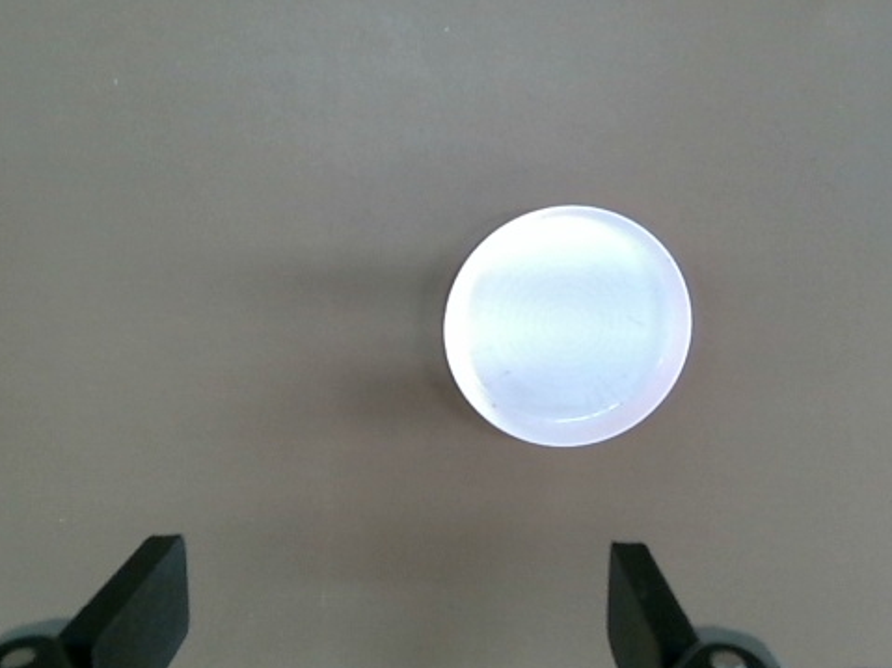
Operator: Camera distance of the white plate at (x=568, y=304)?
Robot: 0.550 m.
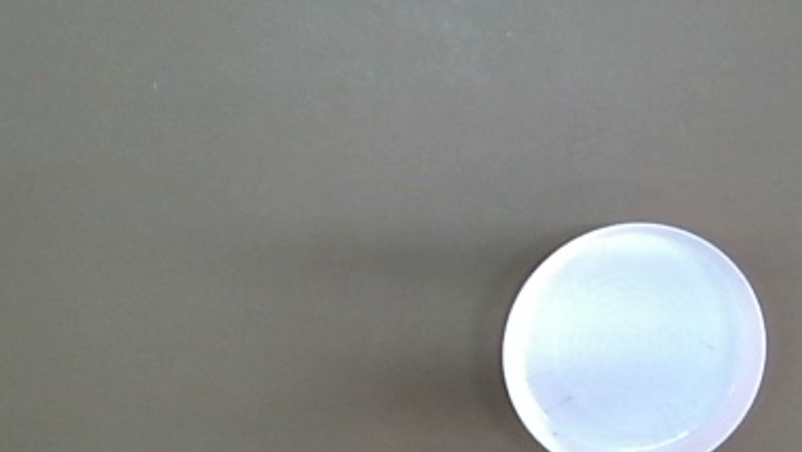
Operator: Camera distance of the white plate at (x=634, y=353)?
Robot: 0.589 m.
